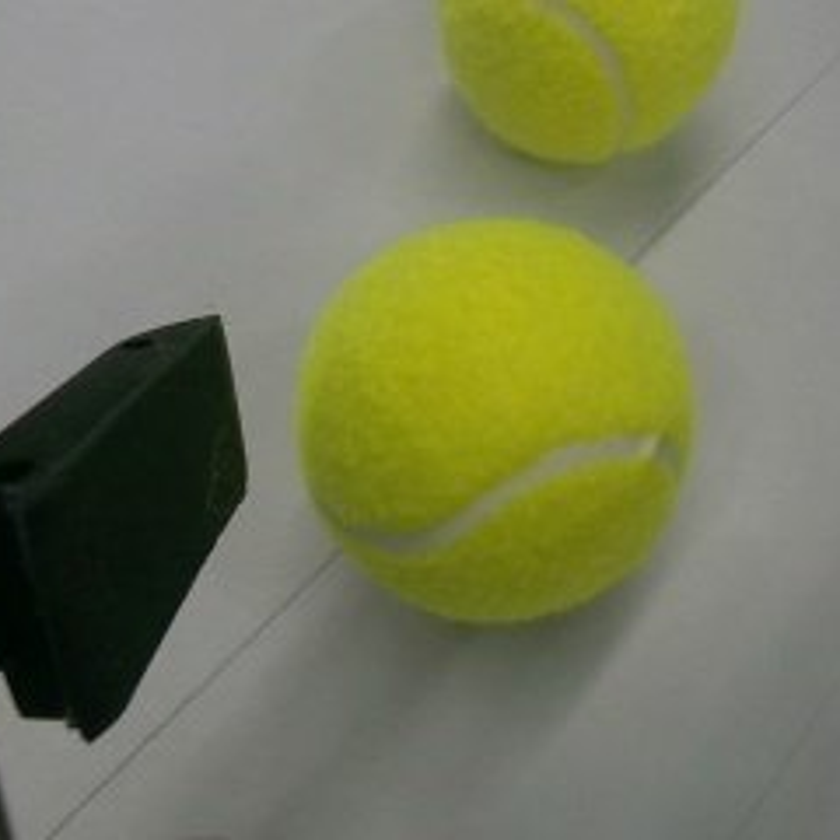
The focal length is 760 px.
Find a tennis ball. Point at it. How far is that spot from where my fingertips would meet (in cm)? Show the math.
Where the fingertips would meet: at (558, 387), depth ≈ 10.8 cm
Tennis ball: at (495, 411), depth ≈ 10.0 cm
Ahead = object depth - fingertip depth = 10.0 - 10.8 = -0.8 cm
Right of the fingertips ≈ -0.9 cm
Down from the fingertips ≈ 0.3 cm
Total distance = √(ahead² + right² + down²) = √((-0.8)² + (-0.9)² + 0.3²) = 1.2 cm
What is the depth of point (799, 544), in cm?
16.1
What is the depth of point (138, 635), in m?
0.07
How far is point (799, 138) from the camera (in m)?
0.20
